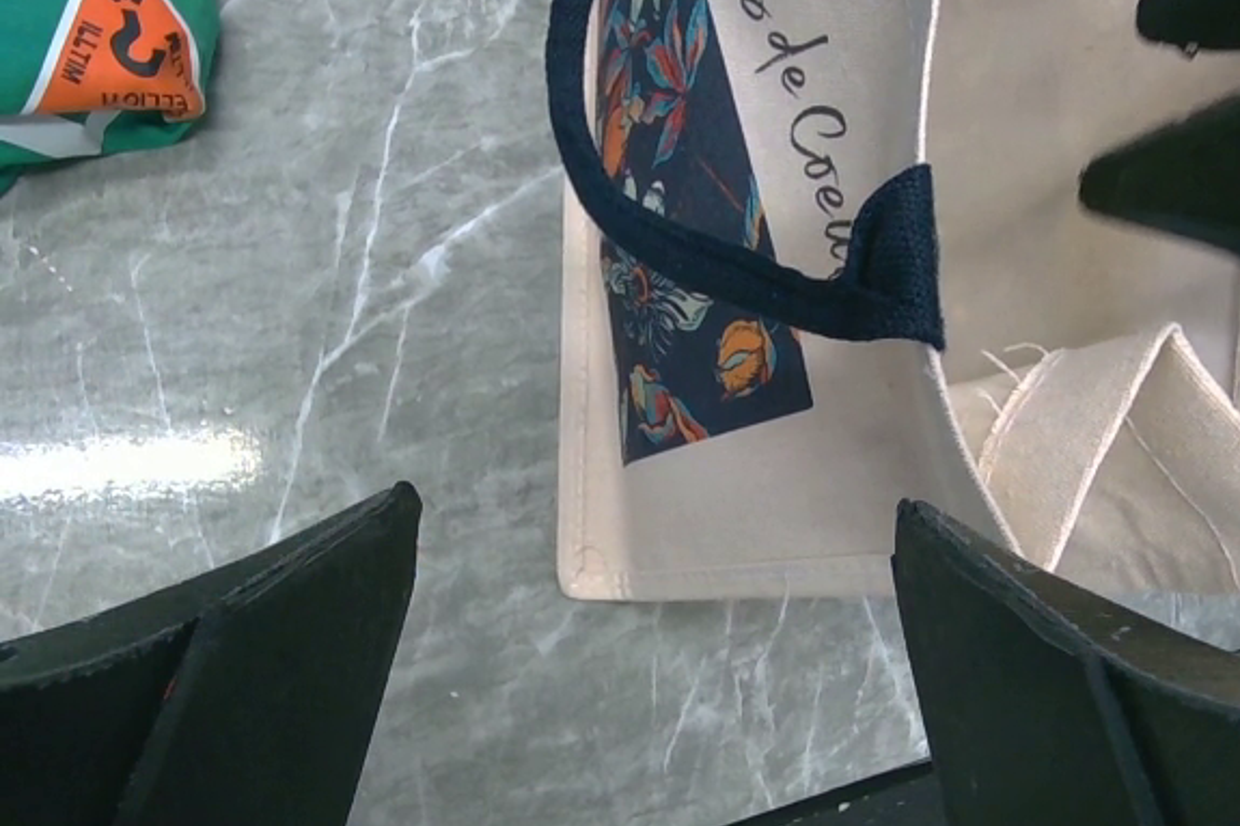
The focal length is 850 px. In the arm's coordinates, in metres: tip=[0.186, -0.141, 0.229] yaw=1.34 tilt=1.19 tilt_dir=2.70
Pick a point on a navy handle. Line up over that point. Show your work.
Navy handle: at (885, 294)
Where the gripper would land: (425, 577)
Error right in the image ≈ 0.043 m
Error up in the image ≈ 0.044 m
Image right, in the arm's axes = (cos(yaw), sin(yaw)) = (cos(1.34), sin(1.34)) = (0.229, 0.973)
Image up, in the arm's axes = (-sin(yaw), cos(yaw)) = (-0.973, 0.229)
Move = error right · image right + error up · image up = 0.043 · (0.229, 0.973) + 0.044 · (-0.973, 0.229) = (-0.033, 0.052) m
New position = tip + move = (0.186, -0.141) + (-0.033, 0.052) = (0.153, -0.089) m
Distance to move = √((-0.033)² + 0.052²) = 0.062 m
Lined up before moving (within 0.02 m)? 0.062 ≥ 0.02, so no
